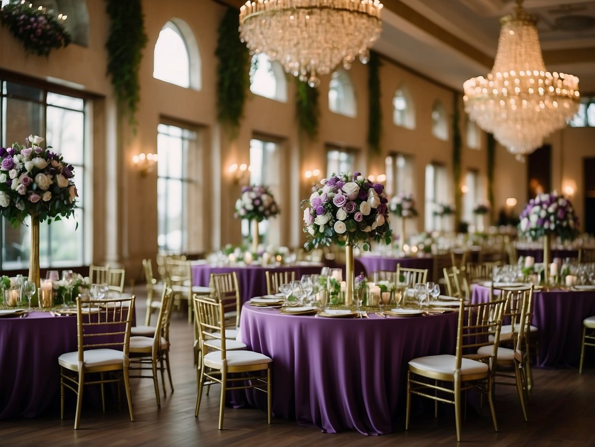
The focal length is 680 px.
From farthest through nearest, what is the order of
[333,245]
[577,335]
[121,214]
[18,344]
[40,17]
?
[333,245] > [121,214] > [40,17] > [577,335] > [18,344]

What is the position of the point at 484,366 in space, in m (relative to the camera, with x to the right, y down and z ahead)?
(1.34, 1.02, 4.88)

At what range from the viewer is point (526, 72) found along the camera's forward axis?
1086cm

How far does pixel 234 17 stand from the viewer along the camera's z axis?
13.6 m

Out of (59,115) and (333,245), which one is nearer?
(59,115)

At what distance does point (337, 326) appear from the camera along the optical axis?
4873mm

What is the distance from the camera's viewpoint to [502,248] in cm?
1686

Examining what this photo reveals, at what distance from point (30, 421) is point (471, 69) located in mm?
17003

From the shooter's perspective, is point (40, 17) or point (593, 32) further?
point (593, 32)

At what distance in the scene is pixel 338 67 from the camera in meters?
17.4

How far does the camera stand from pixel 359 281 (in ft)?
18.9

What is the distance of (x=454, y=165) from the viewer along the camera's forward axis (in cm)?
2343

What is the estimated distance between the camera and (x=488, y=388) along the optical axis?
497 cm

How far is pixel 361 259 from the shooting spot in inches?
493

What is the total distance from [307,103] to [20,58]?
294 inches

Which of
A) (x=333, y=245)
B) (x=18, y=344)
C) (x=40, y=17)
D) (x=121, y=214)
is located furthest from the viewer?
(x=333, y=245)

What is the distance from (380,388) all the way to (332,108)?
44.2ft

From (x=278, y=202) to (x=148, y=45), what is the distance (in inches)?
199

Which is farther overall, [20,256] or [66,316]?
[20,256]

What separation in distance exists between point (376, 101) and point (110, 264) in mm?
9833

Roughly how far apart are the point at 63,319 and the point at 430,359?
276 centimetres

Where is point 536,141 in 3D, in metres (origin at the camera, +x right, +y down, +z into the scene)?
(4.51, -1.54, 12.92)

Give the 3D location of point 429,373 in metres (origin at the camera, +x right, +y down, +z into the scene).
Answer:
(0.92, 1.04, 4.75)
